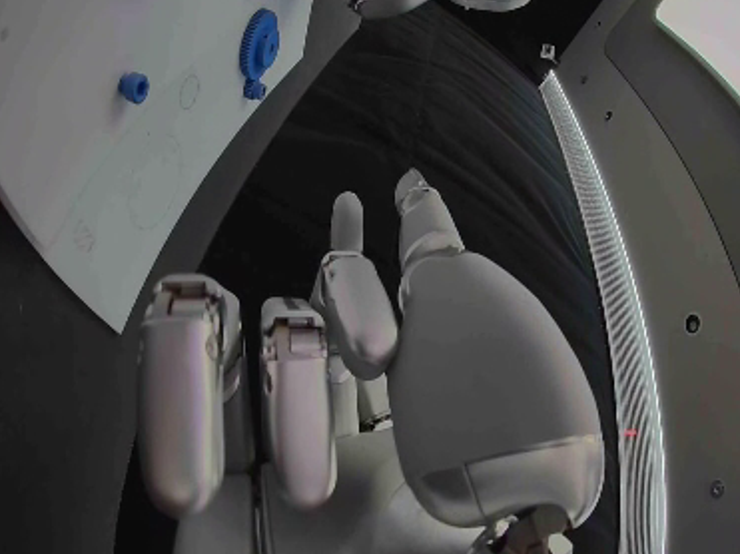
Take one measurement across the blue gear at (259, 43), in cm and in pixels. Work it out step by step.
Real size ≈ 7.7 cm
Edge pixels: (259, 10), (259, 98)
Size in the image = 98 - 10 = 88 px
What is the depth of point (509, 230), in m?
1.06
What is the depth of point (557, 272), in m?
1.14
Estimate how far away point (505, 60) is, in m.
2.35
